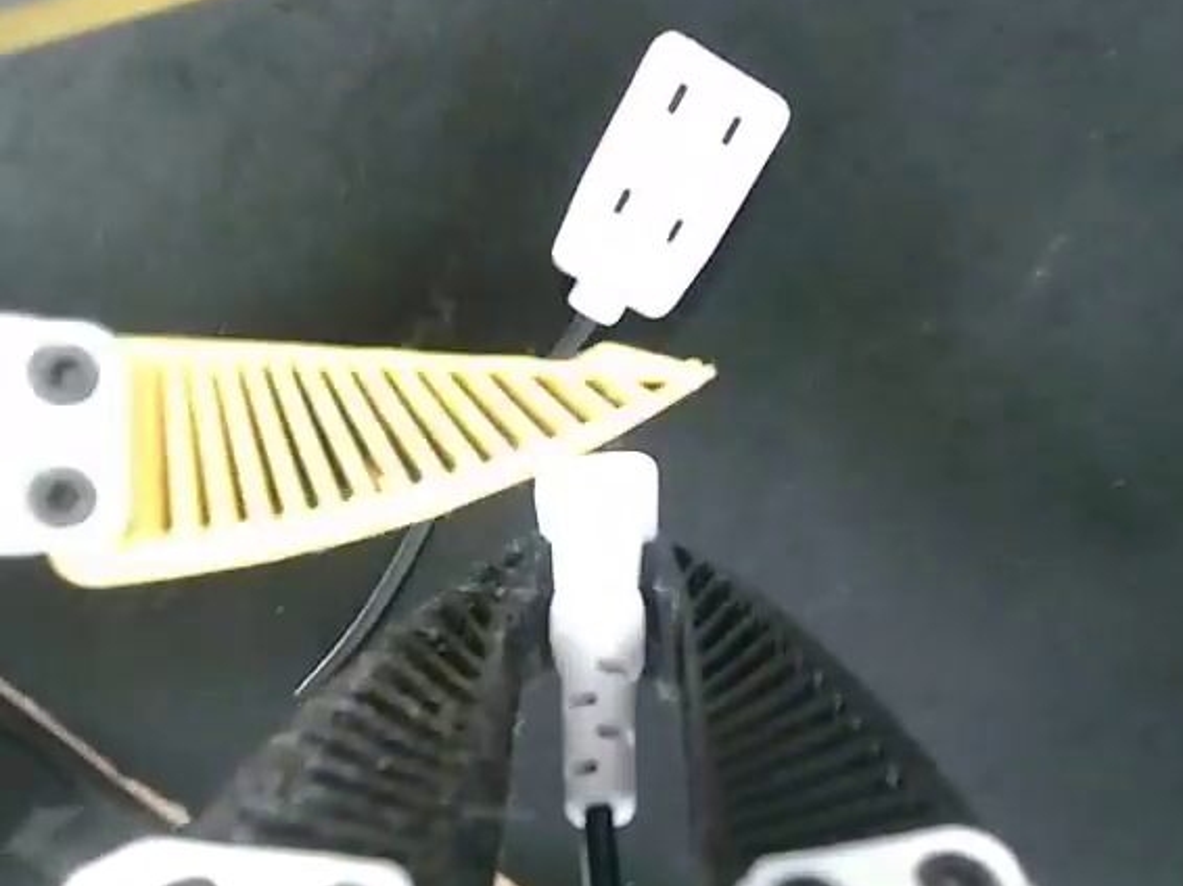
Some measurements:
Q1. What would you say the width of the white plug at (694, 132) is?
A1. 1.3 inches

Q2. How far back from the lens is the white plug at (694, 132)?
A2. 7.9 inches

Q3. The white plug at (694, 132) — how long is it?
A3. 2.4 inches

